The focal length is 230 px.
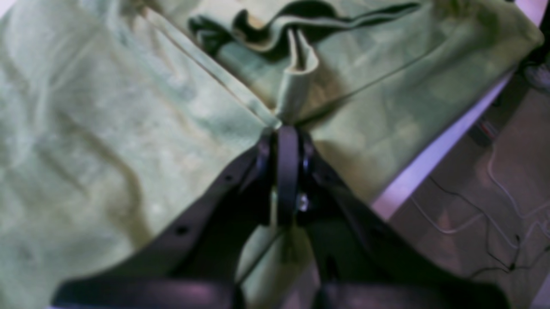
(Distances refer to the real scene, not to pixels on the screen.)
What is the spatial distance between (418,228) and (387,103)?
94.3 cm

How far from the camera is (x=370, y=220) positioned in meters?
0.068

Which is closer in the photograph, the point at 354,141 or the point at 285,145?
the point at 285,145

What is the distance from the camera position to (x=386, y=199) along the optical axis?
0.143 meters

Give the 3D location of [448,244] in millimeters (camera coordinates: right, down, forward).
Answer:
(661, 344, 905)

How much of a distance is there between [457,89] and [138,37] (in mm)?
206

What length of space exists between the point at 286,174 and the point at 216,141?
0.196 feet

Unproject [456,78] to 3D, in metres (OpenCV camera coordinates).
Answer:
(0.118, -0.053, 0.154)

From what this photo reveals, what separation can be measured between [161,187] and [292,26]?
0.384 feet

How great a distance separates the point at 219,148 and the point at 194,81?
43mm

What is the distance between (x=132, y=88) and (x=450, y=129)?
0.669 feet

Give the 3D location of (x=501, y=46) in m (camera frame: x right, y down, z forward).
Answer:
(0.154, -0.077, 0.159)

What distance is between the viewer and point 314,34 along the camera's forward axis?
0.458 feet

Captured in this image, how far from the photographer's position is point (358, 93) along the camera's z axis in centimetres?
14.6

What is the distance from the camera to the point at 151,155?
138 mm

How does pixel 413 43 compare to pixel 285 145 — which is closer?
pixel 285 145

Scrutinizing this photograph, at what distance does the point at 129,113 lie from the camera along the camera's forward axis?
0.459ft

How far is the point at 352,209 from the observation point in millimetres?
72

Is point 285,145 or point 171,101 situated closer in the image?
point 285,145

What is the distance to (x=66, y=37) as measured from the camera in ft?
0.453

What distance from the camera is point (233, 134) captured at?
138 mm
